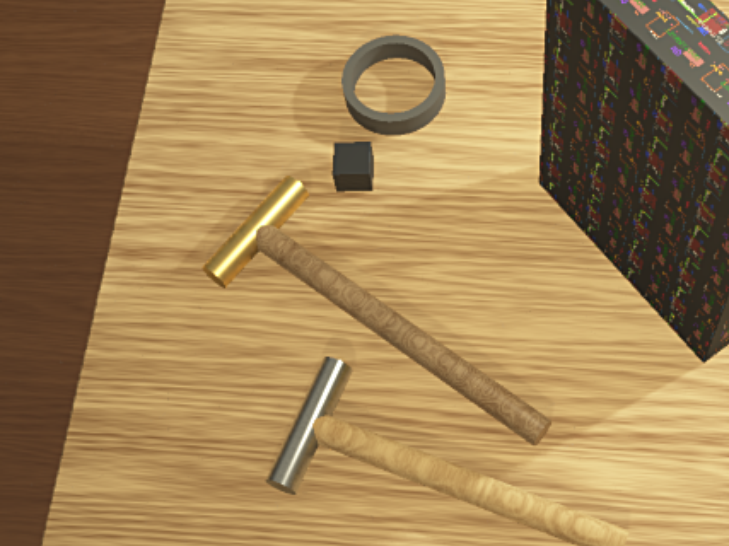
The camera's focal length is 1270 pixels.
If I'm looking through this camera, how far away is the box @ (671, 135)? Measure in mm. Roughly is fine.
832 mm
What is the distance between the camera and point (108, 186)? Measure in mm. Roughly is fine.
1862 mm
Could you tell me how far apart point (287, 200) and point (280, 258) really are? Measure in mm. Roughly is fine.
54 mm
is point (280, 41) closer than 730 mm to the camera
no
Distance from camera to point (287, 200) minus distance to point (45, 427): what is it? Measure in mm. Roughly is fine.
-609 mm
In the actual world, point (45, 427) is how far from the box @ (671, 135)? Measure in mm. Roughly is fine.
1119 mm
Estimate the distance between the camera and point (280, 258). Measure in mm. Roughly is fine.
1081 mm
